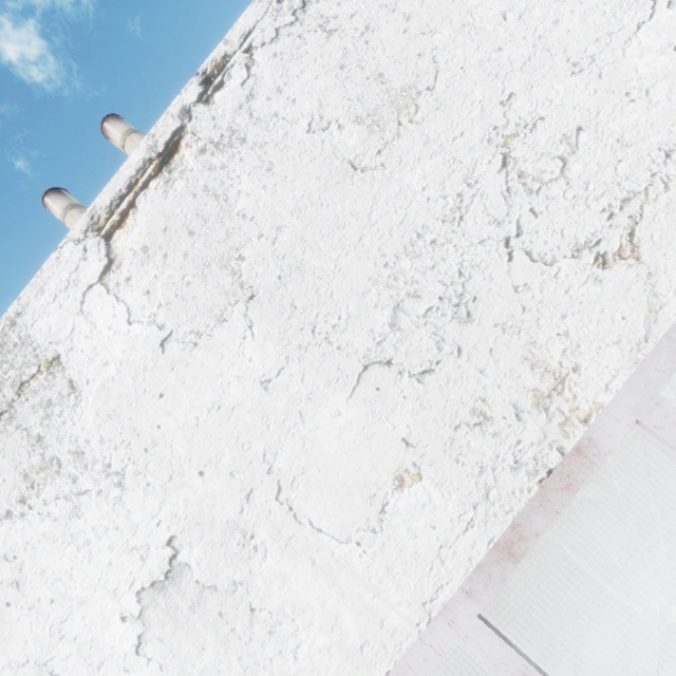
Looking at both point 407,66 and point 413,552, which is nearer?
point 413,552

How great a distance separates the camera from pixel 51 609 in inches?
70.3

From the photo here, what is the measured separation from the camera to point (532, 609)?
7613 millimetres

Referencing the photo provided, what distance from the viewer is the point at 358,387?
5.56 feet

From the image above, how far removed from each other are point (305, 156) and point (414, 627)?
2402mm

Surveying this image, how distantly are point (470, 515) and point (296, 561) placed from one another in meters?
0.87

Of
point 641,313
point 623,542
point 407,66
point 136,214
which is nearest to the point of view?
point 641,313

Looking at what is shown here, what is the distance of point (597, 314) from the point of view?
62.5 inches

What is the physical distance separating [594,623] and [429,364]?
8198 mm

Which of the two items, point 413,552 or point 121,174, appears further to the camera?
point 121,174

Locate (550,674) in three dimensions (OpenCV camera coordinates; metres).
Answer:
(1.00, 1.57, 1.58)

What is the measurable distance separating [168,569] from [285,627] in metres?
0.66

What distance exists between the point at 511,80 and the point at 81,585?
3453mm

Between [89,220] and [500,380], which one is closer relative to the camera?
[500,380]

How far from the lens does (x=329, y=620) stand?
63.4 inches

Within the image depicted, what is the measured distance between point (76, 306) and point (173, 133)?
45.0 inches

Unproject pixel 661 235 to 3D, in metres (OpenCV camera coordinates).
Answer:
(1.52, -0.48, 1.58)

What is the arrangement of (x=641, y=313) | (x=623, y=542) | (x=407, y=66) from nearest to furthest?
(x=641, y=313) → (x=407, y=66) → (x=623, y=542)

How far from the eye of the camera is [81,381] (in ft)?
6.18

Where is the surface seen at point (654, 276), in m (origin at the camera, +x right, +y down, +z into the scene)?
(1.47, -0.29, 1.57)

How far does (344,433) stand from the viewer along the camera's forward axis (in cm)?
168

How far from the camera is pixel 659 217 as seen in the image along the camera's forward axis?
1.59 m

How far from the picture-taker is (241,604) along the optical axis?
1.67 meters
